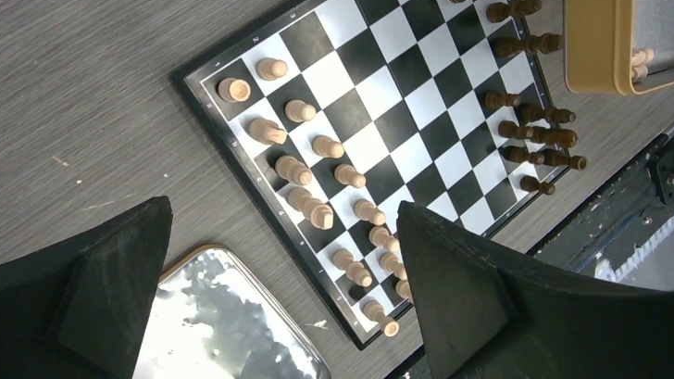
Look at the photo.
To drag the silver tray near x=222, y=333 across to the board near x=394, y=68, does it go up or down in the image?
up

The spot occupied by the silver tray near x=222, y=333 is where the dark brown pawn near x=530, y=184 needs to end up; what move in the camera's left/right, up/down and forward/back directions gets it there? Report lengths in mm.
left by 281, then down by 114, then back by 58

Would a person carrying the dark brown pawn over to the board near x=394, y=68 have to move it toward the right or the left side of the photo?
left

Would a 300 mm advance along the gripper axis move the fingertips beyond the level of the board near x=394, y=68? (yes/no)
yes

